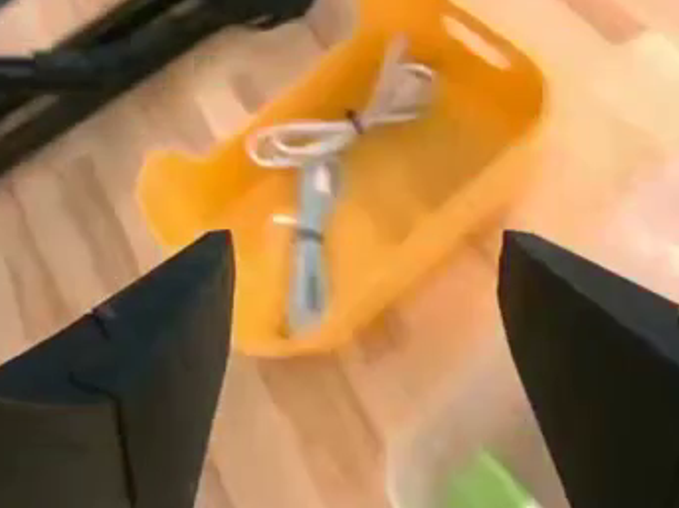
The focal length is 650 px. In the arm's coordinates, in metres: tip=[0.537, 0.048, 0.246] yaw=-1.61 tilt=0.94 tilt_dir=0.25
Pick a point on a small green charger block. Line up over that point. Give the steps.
Small green charger block: at (489, 483)
Where the gripper would land: (528, 440)
Gap right in the image ~ -0.016 m
Gap up in the image ~ -0.021 m
Image right, in the arm's axes = (cos(yaw), sin(yaw)) = (cos(-1.61), sin(-1.61)) = (-0.039, -0.999)
Image up, in the arm's axes = (-sin(yaw), cos(yaw)) = (0.999, -0.039)
Move = gap right * image right + gap up * image up = -0.016 * (-0.039, -0.999) + (-0.021) * (0.999, -0.039) = (-0.020, 0.017) m
New position = tip + move = (0.537, 0.048) + (-0.020, 0.017) = (0.517, 0.065) m
Length of the move = sqrt((-0.020)**2 + 0.017**2) = 0.026 m
Lined up before the move (within 0.02 m)? 0.026 >= 0.02, so no
